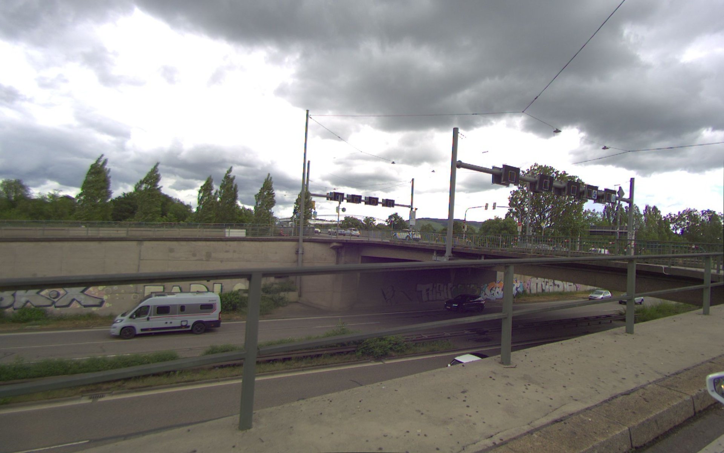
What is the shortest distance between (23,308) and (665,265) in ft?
121

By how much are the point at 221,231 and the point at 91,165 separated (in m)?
13.3

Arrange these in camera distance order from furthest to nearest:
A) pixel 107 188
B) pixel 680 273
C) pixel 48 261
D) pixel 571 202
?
pixel 571 202 > pixel 107 188 > pixel 48 261 > pixel 680 273

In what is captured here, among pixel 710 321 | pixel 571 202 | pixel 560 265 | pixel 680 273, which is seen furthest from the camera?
pixel 571 202

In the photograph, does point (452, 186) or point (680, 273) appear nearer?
point (680, 273)

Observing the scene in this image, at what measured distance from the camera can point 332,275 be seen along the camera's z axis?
37237 mm

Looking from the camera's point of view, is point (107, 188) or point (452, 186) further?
point (107, 188)

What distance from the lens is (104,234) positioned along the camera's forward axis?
90.5ft

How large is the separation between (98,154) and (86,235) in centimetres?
1299

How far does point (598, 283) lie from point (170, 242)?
2969 cm

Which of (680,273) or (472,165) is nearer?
(680,273)

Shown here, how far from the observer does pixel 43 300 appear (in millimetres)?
25999

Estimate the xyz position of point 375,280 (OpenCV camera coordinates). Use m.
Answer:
(1.15, 5.24, 39.54)

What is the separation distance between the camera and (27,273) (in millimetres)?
25547

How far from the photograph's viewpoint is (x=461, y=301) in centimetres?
3897

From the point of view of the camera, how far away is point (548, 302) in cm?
4695

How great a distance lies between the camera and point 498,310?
39.1 metres

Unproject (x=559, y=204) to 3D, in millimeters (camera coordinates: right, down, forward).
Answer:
(40718, -4914, 77616)

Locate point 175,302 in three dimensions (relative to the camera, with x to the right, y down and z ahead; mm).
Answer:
(-12387, 4607, 24334)

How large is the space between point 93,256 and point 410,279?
2922 centimetres

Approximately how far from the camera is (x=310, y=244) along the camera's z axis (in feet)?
118

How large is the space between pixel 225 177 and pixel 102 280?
74.9 feet

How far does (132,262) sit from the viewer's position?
28.7 meters
